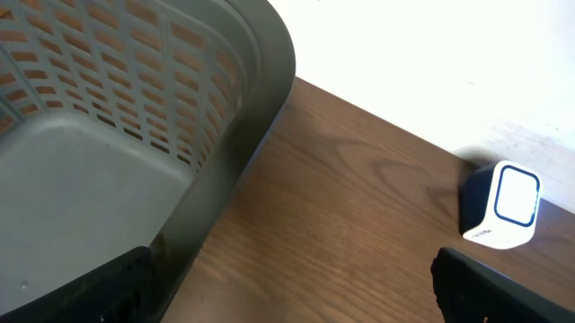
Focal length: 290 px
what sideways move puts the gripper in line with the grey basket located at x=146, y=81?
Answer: With respect to the gripper tips, the lateral displacement of the grey basket located at x=146, y=81 is 12.6 centimeters left.
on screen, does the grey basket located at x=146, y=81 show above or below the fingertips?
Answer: In the photo, the grey basket located at x=146, y=81 is above the fingertips.
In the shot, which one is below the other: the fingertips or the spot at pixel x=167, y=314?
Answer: In the shot, the spot at pixel x=167, y=314 is below the fingertips.
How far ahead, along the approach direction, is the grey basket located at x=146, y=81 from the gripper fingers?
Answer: The approach depth from the fingertips to the grey basket located at x=146, y=81 is about 19.0 centimeters.
